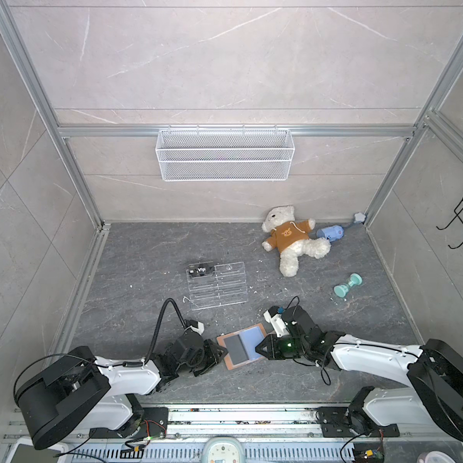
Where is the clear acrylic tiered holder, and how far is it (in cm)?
(217, 284), 96.9 cm
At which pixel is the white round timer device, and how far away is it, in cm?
(219, 449), 69.3 cm
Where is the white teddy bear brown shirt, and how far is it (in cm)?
(291, 238), 106.5 cm
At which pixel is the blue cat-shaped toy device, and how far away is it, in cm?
(333, 234), 113.8 cm
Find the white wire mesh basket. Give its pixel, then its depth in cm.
(256, 158), 95.6 cm
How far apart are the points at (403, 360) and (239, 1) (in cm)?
86.6
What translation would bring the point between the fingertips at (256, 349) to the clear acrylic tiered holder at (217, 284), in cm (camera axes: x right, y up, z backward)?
-12.0, 18.2, -11.3
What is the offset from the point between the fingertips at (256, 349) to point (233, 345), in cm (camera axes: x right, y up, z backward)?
-6.8, 0.2, -2.3
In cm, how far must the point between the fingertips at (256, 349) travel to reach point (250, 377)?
8.1
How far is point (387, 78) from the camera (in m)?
0.835
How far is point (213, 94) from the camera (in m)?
0.857
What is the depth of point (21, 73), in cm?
78.5
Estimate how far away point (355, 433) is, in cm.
72.6
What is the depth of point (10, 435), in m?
0.747
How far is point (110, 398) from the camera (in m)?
0.589
